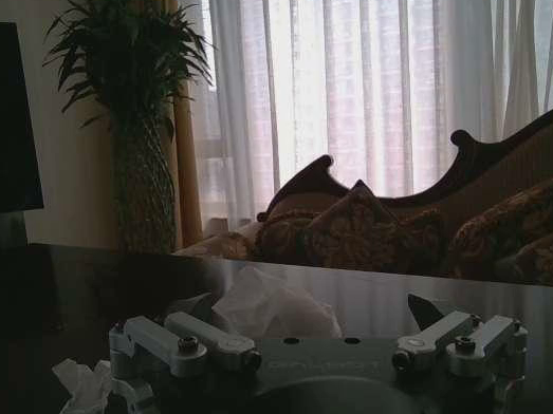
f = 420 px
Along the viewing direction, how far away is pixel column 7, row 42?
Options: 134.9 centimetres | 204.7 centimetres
204.7 centimetres
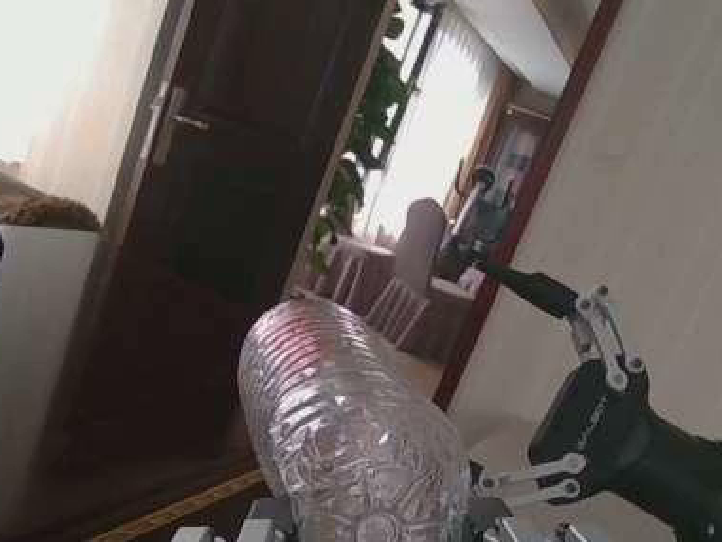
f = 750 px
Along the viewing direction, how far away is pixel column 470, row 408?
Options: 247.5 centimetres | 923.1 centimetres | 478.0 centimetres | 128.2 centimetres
247.5 centimetres
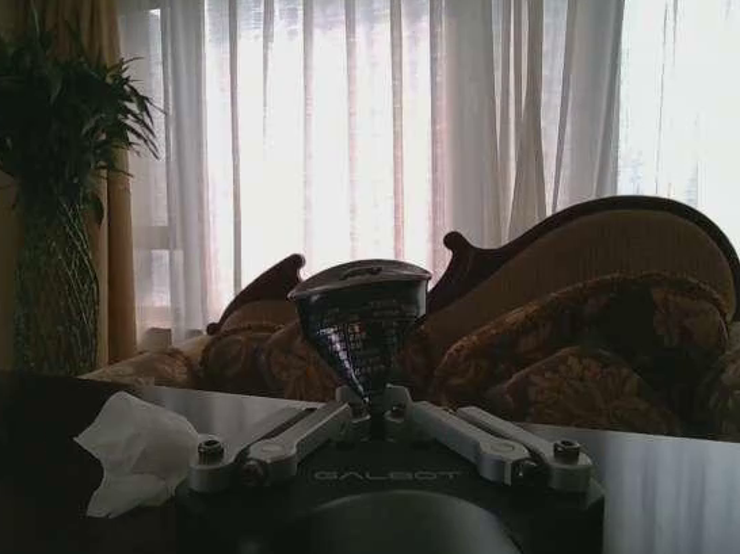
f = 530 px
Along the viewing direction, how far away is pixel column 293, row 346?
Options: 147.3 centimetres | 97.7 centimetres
147.3 centimetres
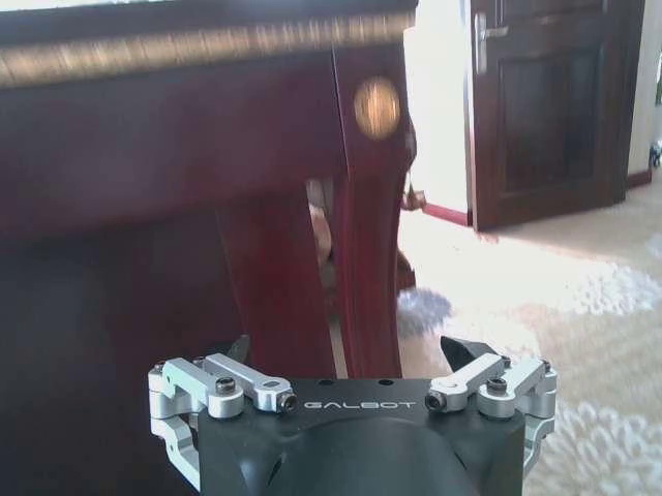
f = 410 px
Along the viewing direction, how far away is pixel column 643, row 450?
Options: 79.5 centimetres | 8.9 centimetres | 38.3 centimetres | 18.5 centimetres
79.5 centimetres
